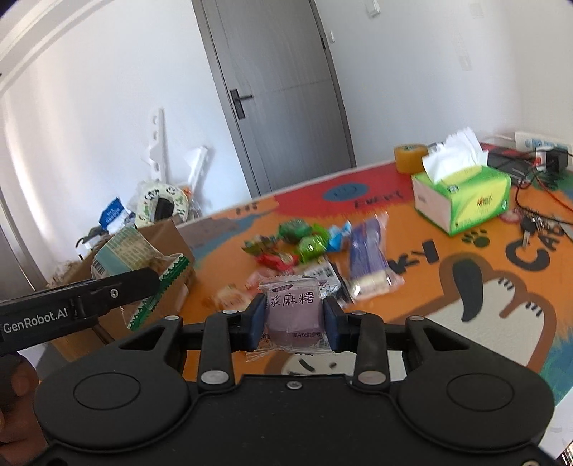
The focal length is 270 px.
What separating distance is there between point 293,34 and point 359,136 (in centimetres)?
91.3

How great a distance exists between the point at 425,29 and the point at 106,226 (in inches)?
92.51

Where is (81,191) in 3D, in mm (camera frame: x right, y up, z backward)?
(-1785, 387, -1713)

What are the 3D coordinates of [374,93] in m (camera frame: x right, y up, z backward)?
(0.449, 0.802, -1.302)

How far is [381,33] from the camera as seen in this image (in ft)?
3.082

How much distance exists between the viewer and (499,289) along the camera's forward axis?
0.701 ft

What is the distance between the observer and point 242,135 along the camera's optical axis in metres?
1.817

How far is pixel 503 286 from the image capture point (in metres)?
0.214

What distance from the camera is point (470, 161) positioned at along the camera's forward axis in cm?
31.3

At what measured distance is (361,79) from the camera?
1.369m

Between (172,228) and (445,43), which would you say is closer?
(172,228)

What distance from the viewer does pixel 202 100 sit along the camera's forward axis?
1.645m

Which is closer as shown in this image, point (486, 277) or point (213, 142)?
point (486, 277)

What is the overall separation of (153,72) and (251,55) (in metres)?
0.723

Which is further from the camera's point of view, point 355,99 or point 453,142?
point 355,99

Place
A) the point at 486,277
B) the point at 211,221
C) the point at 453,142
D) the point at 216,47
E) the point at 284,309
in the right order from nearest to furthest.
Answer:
the point at 284,309 → the point at 486,277 → the point at 453,142 → the point at 211,221 → the point at 216,47

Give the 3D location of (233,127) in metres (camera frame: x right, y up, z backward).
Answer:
(-0.431, 0.781, -1.776)

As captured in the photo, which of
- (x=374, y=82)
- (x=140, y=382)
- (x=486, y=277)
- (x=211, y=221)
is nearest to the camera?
(x=140, y=382)

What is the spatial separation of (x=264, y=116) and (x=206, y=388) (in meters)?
1.961

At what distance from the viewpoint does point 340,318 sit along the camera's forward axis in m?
0.101

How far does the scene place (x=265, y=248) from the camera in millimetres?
376

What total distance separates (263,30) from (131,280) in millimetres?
2033

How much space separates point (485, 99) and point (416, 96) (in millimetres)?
403
